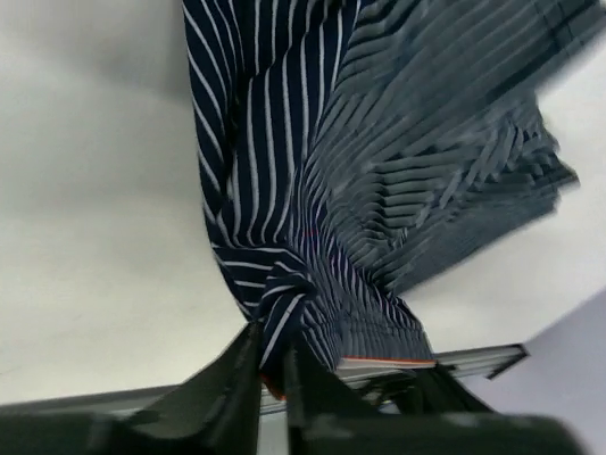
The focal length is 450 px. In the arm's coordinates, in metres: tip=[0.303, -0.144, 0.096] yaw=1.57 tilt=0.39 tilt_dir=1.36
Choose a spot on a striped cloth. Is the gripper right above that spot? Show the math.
Striped cloth: pixel (375, 141)
Spot straight below the gripper: (245, 254)
Gap right in the picture ~ 0.084 m
Gap up in the picture ~ -0.013 m, after correcting for the viewing angle (in raw pixels, the point is above the landing spot)
Picture right, in the arm's axes = (cos(yaw), sin(yaw)) = (cos(1.57), sin(1.57)) = (0.001, 1.000)
Picture up, in the arm's axes = (-sin(yaw), cos(yaw)) = (-1.000, 0.001)
Move = gap right * picture right + gap up * picture up = 0.084 * (0.001, 1.000) + (-0.013) * (-1.000, 0.001) = (0.013, 0.084) m
Target = tip + move = (0.303, -0.144) + (0.013, 0.084) = (0.316, -0.060) m
Length of the move = sqrt(0.013**2 + 0.084**2) = 0.085 m
Lined up (within 0.02 m)? 0.085 >= 0.02, so no
